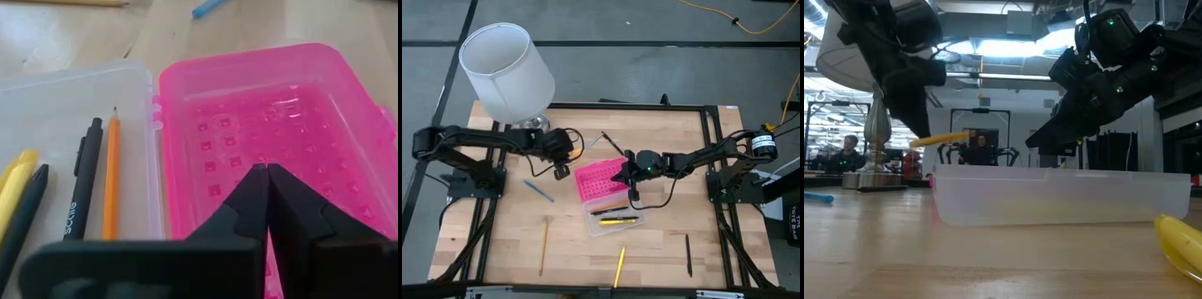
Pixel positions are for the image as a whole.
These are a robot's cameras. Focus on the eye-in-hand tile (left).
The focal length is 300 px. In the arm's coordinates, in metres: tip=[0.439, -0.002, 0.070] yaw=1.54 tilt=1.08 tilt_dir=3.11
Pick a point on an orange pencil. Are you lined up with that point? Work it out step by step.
Orange pencil: at (112, 173)
Going straight down, the gripper lands at: (260, 252)
Error right in the picture ≈ -0.090 m
Error up in the picture ≈ 0.044 m
Picture right, in the arm's axes = (cos(yaw), sin(yaw)) = (cos(1.54), sin(1.54)) = (0.031, 1.000)
Picture up, in the arm's axes = (-sin(yaw), cos(yaw)) = (-1.000, 0.031)
Move = error right × picture right + error up × picture up = -0.090 × (0.031, 1.000) + 0.044 × (-1.000, 0.031) = (-0.047, -0.089) m
Goal = tip + move = (0.439, -0.002) + (-0.047, -0.089) = (0.392, -0.091) m
Distance to move = √((-0.047)² + (-0.089)²) = 0.101 m
Lined up (within 0.02 m)? 0.101 ≥ 0.02, so no
